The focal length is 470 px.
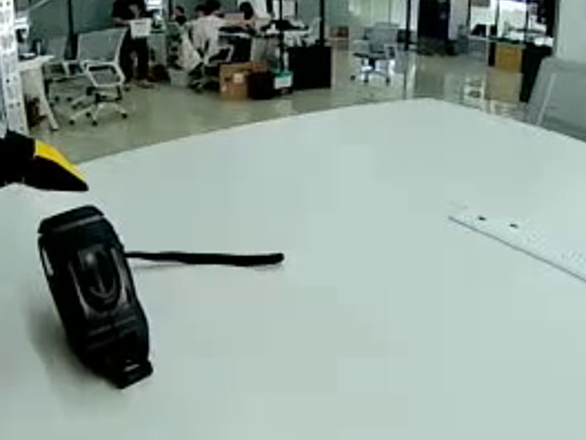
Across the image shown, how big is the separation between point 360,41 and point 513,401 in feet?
19.807

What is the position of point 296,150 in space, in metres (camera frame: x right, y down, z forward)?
(0.005, -0.099, 0.664)

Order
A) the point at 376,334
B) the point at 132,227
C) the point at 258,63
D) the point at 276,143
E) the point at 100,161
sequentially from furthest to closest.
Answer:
1. the point at 258,63
2. the point at 276,143
3. the point at 100,161
4. the point at 132,227
5. the point at 376,334

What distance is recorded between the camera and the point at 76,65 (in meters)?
4.550

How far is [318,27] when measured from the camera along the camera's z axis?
5.818 m

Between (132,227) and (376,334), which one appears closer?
(376,334)

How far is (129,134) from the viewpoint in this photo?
3.717 meters

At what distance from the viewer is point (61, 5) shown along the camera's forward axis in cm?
518.4

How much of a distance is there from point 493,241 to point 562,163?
378mm

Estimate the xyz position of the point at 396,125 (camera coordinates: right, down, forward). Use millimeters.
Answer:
(184, -170, 815)

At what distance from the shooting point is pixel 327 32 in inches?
228.44

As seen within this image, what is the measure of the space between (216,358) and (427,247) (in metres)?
0.223

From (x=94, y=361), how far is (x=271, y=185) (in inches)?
12.76

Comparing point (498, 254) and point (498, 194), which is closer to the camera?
point (498, 254)

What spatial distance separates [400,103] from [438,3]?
5679 mm

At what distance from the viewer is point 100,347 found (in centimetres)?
25.0

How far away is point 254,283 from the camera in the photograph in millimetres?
354

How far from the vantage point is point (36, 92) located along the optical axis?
3939mm

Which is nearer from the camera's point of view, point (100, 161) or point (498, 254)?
point (498, 254)

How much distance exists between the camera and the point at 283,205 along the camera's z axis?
0.486 metres

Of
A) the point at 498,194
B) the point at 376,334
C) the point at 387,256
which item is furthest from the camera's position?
the point at 498,194

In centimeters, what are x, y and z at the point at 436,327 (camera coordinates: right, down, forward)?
(9.9, 7.2, 30.7)

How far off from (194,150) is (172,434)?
1.647 feet
